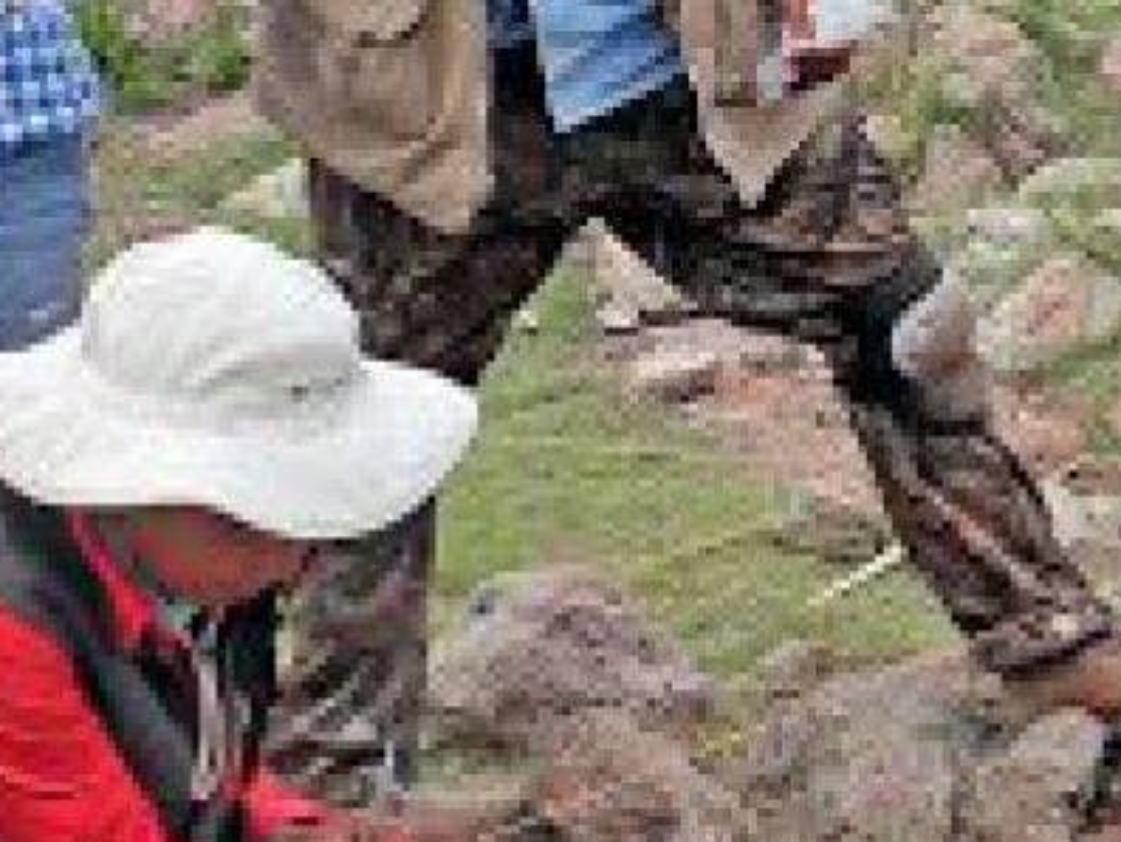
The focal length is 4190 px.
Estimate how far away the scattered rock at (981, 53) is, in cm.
854.7
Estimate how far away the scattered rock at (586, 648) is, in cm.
507.8
